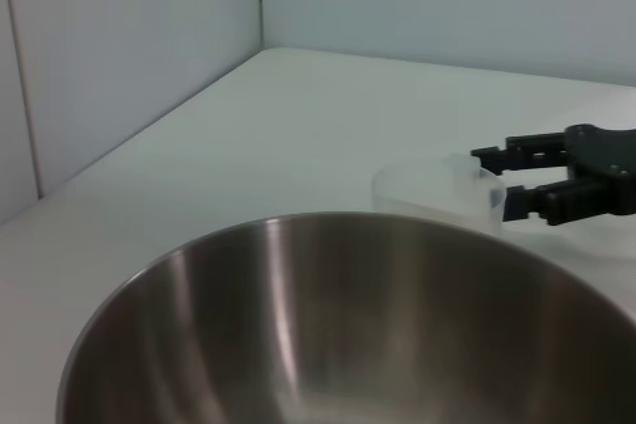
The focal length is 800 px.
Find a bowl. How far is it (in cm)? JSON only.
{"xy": [331, 323], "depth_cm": 39.7}
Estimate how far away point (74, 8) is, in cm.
61.3
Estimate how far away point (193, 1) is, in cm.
77.1
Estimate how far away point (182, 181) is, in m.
0.628
